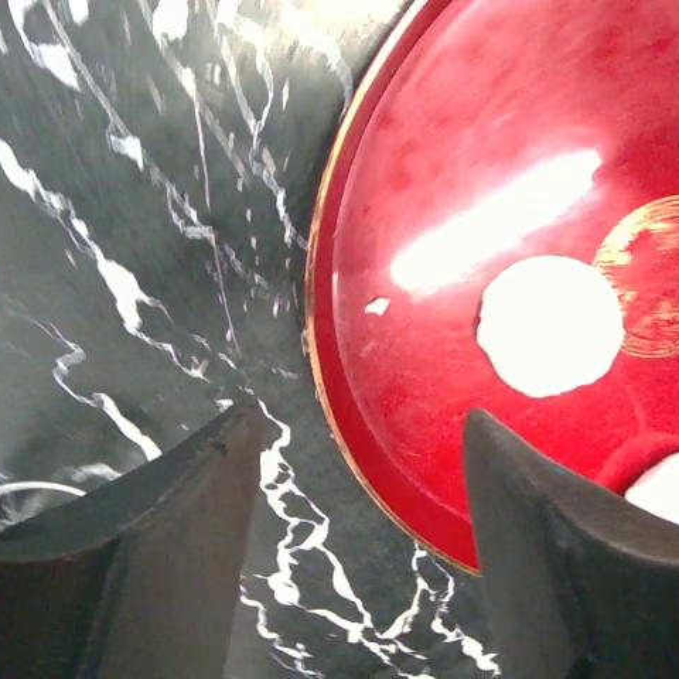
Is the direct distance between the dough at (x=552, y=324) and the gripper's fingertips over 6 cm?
yes
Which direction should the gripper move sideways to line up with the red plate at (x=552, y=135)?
right
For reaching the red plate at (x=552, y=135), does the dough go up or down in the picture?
up
